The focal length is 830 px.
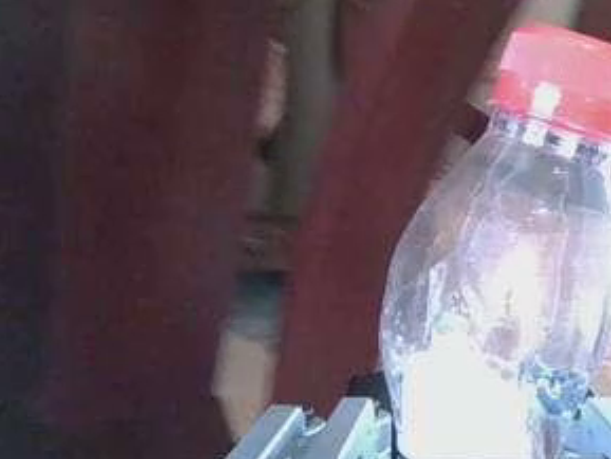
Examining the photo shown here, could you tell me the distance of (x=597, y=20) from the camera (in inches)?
68.77

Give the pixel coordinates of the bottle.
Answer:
(502, 276)

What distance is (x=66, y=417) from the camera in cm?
86.1

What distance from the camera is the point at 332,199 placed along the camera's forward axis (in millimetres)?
474

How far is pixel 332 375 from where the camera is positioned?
0.541 meters
